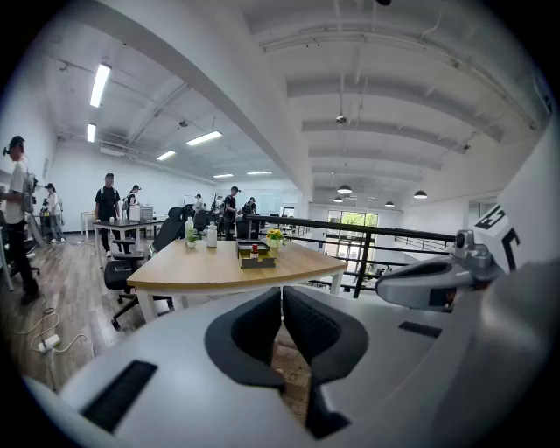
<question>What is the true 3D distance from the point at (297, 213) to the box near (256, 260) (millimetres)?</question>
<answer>5243 millimetres</answer>
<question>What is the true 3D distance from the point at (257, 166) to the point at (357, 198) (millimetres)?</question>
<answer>5198 millimetres</answer>
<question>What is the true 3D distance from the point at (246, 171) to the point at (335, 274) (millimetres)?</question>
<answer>6324 millimetres</answer>
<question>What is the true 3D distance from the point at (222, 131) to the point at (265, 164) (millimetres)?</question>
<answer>2515 millimetres</answer>
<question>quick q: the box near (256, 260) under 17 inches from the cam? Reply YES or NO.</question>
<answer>NO</answer>
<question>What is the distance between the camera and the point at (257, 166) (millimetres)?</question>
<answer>5918 millimetres</answer>
